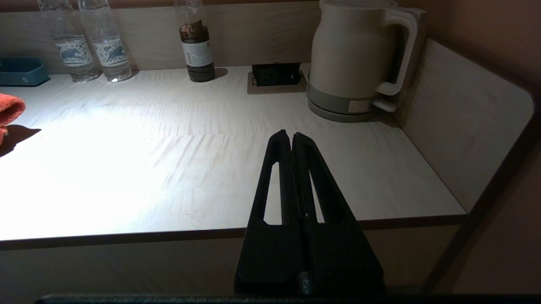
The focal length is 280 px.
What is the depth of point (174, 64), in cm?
71.0
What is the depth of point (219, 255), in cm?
34.1
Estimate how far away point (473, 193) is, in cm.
32.8
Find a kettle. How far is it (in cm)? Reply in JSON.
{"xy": [353, 43], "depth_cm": 41.2}
